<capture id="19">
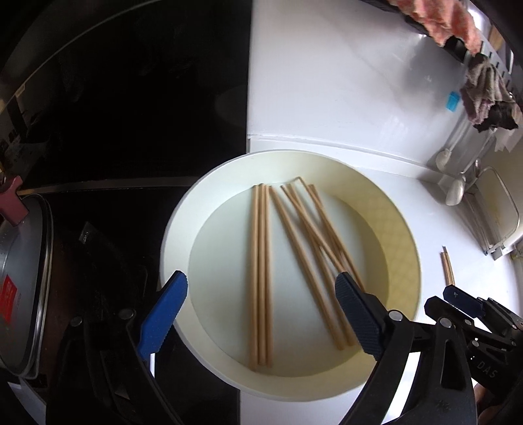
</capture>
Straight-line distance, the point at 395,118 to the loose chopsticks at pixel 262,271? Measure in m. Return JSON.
{"value_m": 0.367}
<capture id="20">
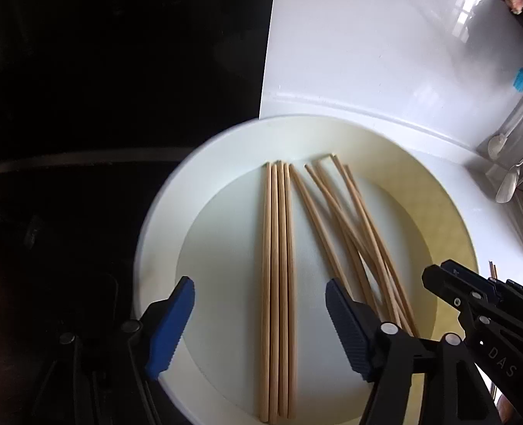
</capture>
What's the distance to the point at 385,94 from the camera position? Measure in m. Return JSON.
{"value_m": 0.272}
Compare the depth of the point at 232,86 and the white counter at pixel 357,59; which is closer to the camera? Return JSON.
{"value": "point at 232,86"}
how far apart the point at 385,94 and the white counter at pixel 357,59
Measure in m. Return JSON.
{"value_m": 0.072}
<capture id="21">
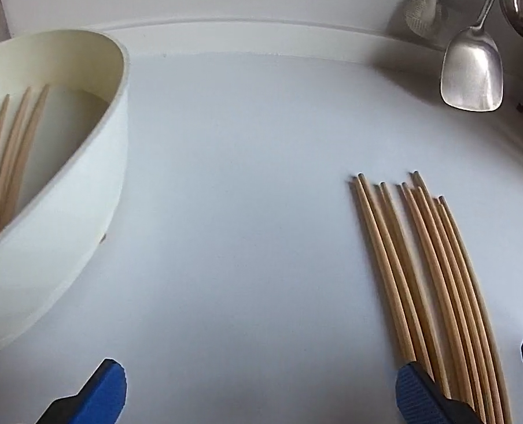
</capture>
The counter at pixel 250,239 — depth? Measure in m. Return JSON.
{"value_m": 0.213}
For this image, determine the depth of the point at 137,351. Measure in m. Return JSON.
{"value_m": 0.161}
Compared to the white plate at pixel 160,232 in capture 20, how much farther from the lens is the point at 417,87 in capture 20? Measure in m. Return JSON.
{"value_m": 0.095}
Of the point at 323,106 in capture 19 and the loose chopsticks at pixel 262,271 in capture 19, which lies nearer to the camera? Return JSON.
{"value": "loose chopsticks at pixel 262,271 in capture 19"}
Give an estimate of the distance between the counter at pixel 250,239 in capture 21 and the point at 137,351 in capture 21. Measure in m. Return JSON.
{"value_m": 0.093}
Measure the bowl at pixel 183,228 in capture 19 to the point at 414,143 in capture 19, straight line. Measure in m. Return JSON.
{"value_m": 0.478}
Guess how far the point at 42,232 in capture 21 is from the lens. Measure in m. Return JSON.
{"value_m": 0.127}
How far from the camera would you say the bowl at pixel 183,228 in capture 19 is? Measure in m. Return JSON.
{"value_m": 0.208}
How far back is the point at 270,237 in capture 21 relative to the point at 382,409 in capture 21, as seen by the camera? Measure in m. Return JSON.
{"value_m": 0.063}
